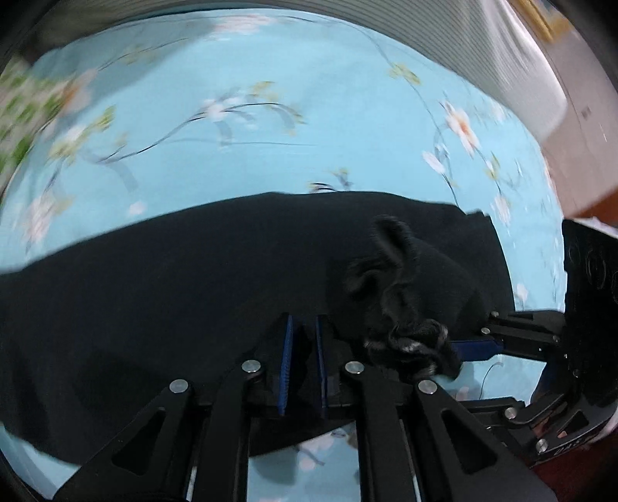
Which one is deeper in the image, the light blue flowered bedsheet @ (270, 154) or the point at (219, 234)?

the light blue flowered bedsheet @ (270, 154)

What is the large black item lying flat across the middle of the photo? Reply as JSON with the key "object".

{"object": "piece of black fabric"}

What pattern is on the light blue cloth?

It has a print of pale flowers on thin branches with small leaves.

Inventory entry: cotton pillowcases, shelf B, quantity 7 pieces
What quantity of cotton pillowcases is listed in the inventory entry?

7 pieces

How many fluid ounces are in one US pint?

One US pint contains 16 US fluid ounces.

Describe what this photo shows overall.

A dark piece of fabric lies spread over a light blue cloth printed with flowers, with part of it bunched up on the right. Black gripper parts reach in from the bottom and the right side. Some pale material is visible along the top edge.

